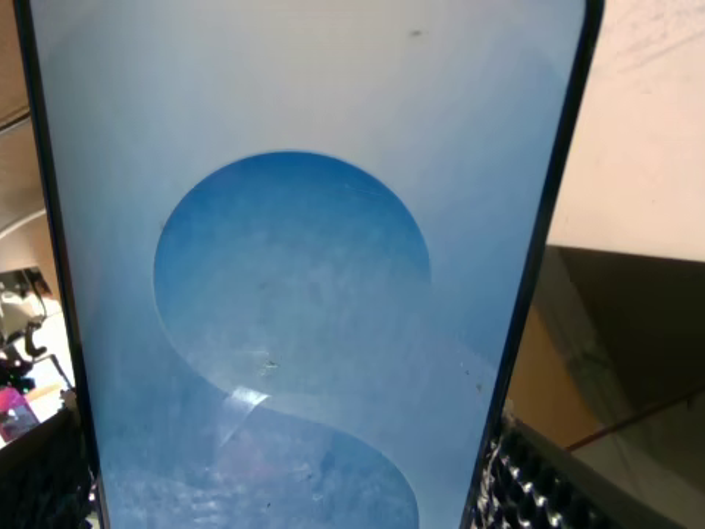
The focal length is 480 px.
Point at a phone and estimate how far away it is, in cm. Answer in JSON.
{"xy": [303, 147], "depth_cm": 7.3}
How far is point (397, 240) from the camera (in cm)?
7.8
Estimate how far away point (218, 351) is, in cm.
8.3
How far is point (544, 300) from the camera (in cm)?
88.7
